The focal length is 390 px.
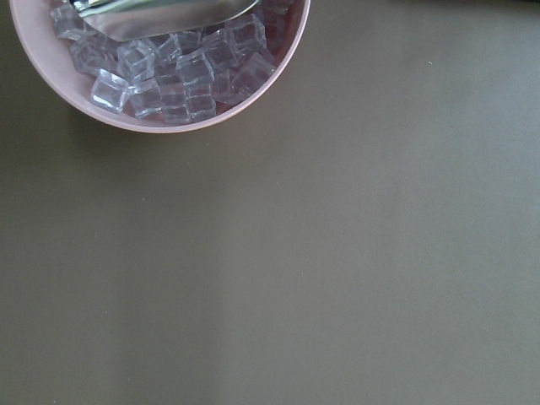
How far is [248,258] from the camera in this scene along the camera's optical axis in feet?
1.167

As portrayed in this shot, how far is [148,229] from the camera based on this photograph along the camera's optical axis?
35.5 cm

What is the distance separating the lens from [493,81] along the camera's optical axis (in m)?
0.354

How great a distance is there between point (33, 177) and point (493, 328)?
0.442 m

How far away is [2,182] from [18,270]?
0.081 metres

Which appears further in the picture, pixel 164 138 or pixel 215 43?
pixel 164 138

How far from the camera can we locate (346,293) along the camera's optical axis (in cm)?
35.6

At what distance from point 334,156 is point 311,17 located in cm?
12.8

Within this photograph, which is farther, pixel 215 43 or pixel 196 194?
pixel 196 194

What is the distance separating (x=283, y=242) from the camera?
0.356 m

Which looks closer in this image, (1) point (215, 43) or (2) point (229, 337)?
(1) point (215, 43)

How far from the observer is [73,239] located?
13.96 inches

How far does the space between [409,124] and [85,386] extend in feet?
1.250

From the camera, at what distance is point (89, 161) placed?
35.4 cm

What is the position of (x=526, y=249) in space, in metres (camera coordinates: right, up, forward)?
(0.234, -0.044, 0.356)

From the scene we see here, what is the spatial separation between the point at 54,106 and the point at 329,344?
0.331 metres

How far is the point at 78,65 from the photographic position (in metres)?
0.298

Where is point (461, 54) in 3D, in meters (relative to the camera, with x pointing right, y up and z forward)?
(0.173, 0.134, 0.354)

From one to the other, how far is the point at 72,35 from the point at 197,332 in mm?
267

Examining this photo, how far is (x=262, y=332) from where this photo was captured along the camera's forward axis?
1.169ft

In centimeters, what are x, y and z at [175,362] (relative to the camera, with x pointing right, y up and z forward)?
(-8.7, -14.7, 35.6)
